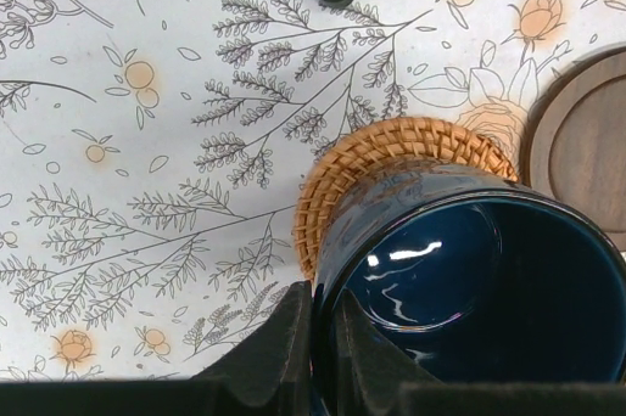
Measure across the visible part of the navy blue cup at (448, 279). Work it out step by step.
Actual size ≈ 8.0 cm
Edge pixels: (316, 296), (621, 258)
Apparent size = √((621 - 316)² + (296 - 258)²) = 307 px
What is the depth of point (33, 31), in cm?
20.2
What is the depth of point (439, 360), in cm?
19.0
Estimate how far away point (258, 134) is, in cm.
21.4
